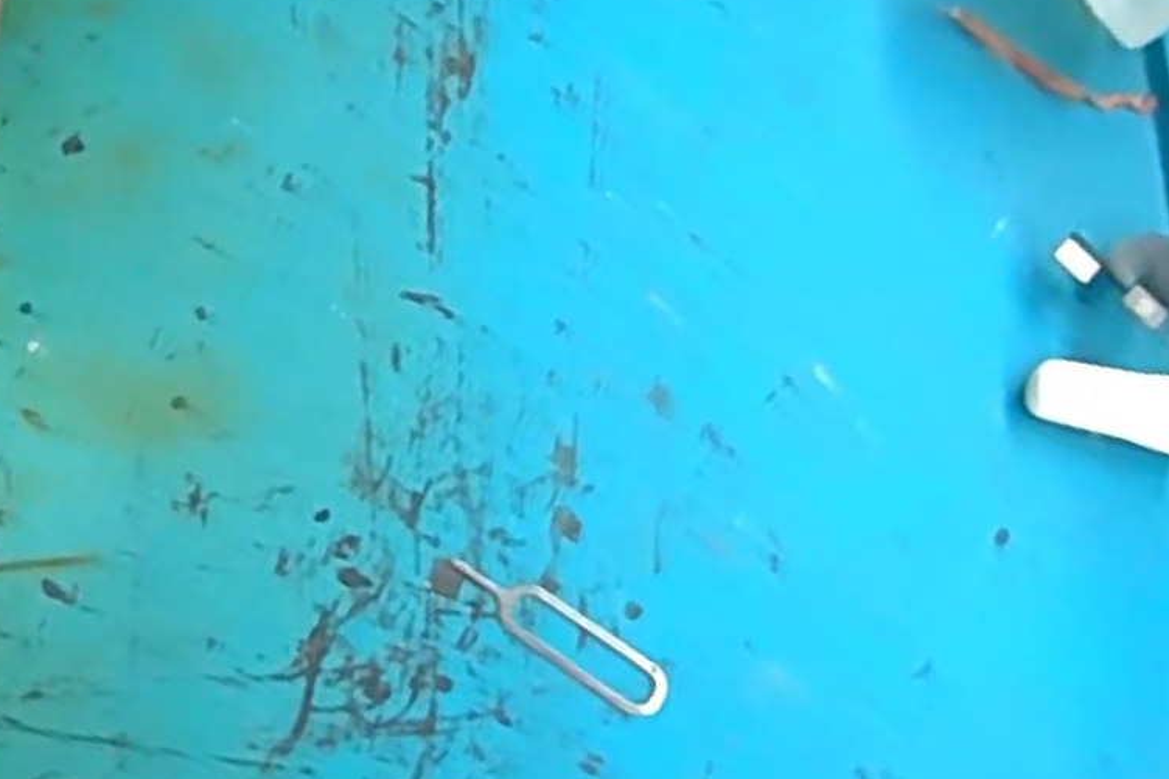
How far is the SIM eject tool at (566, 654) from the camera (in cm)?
16.1
